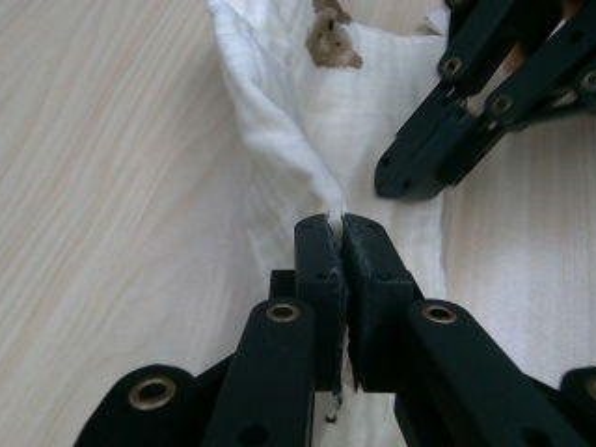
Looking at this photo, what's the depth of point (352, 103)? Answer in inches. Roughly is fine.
8 in
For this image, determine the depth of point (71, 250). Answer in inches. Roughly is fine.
7 in
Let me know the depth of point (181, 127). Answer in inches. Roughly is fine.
8 in
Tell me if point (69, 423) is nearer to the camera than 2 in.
no
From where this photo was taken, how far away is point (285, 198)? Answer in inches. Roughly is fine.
5 in
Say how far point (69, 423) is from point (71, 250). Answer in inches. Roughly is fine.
3 in
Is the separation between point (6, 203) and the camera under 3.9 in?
no
